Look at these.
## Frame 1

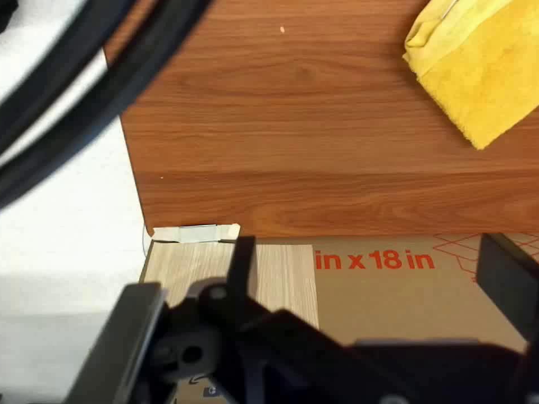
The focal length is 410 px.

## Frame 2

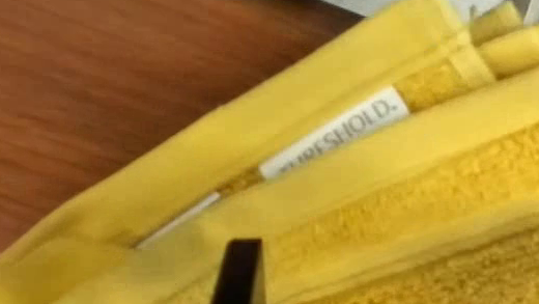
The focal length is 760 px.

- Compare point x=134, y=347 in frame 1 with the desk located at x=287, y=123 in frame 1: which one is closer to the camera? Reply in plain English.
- Measured from the camera, the closer of point x=134, y=347 in frame 1 and the desk located at x=287, y=123 in frame 1 is point x=134, y=347 in frame 1.
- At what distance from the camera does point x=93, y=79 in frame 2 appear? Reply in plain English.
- From the lens, point x=93, y=79 in frame 2 is about 7.9 inches away.
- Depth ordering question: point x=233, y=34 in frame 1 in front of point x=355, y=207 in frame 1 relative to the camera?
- Yep.
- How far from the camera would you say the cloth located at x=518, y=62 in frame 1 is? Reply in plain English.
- The camera sees the cloth located at x=518, y=62 in frame 1 at a depth of 16.5 inches.
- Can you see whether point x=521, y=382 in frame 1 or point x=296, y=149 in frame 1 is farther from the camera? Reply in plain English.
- As for point x=521, y=382 in frame 1 and point x=296, y=149 in frame 1, the farther away is point x=296, y=149 in frame 1.
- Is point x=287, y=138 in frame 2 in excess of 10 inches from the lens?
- Nope.
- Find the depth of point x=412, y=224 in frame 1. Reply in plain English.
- The depth of point x=412, y=224 in frame 1 is 21.7 inches.
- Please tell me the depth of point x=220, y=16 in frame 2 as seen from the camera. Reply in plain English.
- From the lens, point x=220, y=16 in frame 2 is about 7.7 inches away.
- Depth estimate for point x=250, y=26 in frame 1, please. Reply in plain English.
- The depth of point x=250, y=26 in frame 1 is 17.2 inches.
